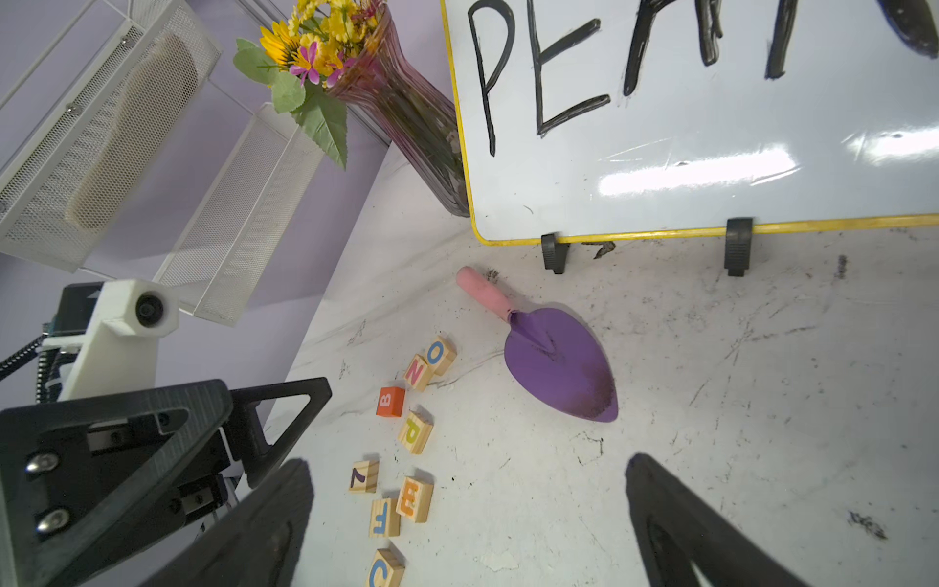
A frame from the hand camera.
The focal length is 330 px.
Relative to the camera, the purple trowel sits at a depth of 0.273 m.
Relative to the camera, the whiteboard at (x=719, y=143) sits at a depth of 0.222 m.
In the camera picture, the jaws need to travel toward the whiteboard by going up.
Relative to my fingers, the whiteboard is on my right.
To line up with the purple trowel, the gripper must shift right.
